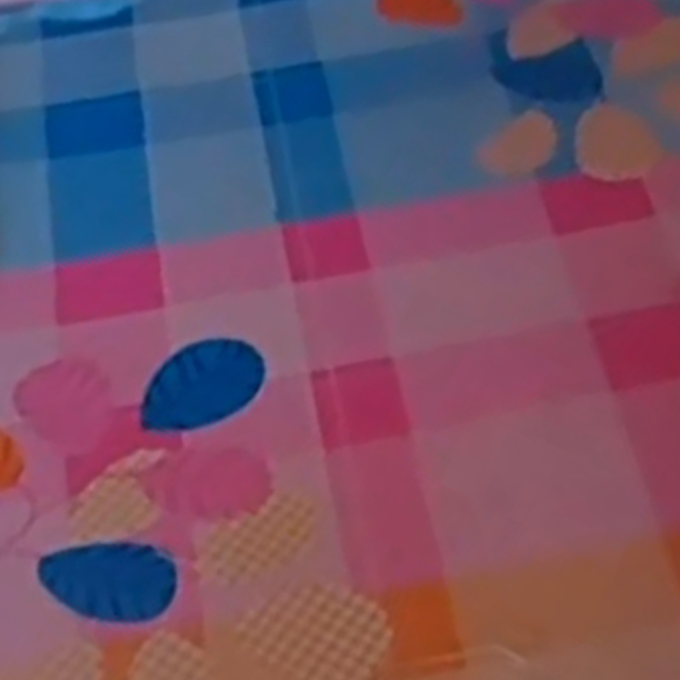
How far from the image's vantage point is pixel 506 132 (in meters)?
1.129

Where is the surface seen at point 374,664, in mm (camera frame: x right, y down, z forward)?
(20, 188, 866)

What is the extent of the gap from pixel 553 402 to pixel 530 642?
0.168m

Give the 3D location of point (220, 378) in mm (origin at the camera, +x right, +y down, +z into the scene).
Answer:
(-80, 26, 1005)

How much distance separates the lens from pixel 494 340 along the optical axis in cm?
100.3

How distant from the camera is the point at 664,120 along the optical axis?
1.124m

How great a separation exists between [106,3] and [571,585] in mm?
635

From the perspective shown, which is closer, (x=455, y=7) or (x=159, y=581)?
(x=159, y=581)

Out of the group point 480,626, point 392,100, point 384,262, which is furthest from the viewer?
point 392,100

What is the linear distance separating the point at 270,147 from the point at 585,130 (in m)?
0.236

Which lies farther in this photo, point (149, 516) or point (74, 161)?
point (74, 161)

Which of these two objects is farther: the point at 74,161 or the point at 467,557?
the point at 74,161

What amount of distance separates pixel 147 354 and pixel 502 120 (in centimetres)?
33.4

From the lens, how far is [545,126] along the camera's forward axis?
112.5 centimetres

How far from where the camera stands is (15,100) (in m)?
1.188

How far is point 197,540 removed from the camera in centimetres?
92.7

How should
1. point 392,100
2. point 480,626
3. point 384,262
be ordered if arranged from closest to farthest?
point 480,626
point 384,262
point 392,100

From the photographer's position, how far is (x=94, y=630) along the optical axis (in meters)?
0.893

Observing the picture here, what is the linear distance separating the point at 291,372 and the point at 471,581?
19.7 cm

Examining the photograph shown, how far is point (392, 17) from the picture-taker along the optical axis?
119.7 centimetres

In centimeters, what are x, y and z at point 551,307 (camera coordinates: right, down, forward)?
(14.4, -2.2, 101.5)

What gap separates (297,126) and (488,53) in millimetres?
164

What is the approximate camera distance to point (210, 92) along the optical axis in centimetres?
116.9
